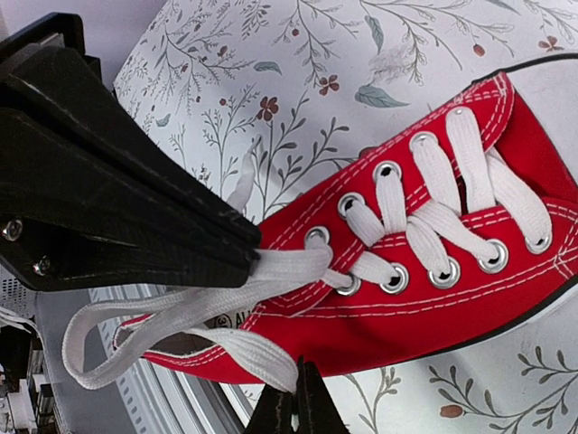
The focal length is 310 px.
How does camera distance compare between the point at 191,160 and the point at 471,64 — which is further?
the point at 191,160

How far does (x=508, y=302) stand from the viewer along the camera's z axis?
3.01 inches

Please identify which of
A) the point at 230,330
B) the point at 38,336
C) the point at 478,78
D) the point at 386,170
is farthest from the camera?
the point at 38,336

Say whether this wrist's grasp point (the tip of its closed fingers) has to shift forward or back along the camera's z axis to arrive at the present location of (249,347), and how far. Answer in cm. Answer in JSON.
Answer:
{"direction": "back", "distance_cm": 1.7}

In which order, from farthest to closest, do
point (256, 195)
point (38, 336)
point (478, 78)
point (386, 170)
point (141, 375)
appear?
point (38, 336) > point (141, 375) > point (256, 195) > point (478, 78) > point (386, 170)

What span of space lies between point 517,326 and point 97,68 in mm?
179

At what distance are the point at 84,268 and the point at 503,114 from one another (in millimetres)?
137

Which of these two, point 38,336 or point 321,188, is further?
point 38,336

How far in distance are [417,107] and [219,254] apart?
126 mm

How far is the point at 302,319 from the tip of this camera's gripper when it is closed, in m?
0.019

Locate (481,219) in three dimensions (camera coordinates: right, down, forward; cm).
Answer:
(5.7, 0.1, 8.0)

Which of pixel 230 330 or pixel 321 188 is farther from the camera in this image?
pixel 321 188

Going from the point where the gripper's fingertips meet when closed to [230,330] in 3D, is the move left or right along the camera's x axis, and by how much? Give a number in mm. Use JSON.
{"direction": "left", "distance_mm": 17}

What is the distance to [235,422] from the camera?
0.175 meters

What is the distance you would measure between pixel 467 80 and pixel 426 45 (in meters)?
0.032

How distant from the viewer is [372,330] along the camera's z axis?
0.307ft

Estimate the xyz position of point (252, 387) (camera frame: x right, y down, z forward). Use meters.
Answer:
(-0.023, 0.105, 0.167)

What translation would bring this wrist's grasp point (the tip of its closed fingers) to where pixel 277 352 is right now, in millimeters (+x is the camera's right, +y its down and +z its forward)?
(-5, -16, -17)

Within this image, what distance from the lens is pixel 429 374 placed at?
0.116 metres

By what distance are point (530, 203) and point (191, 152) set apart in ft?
0.750

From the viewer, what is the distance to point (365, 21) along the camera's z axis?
16.6 centimetres

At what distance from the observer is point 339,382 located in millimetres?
140

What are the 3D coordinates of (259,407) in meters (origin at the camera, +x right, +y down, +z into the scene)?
(-0.008, 0.048, 0.066)

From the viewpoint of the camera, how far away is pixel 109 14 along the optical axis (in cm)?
37.4

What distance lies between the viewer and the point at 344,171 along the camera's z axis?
0.106 metres

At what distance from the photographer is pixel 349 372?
0.339ft
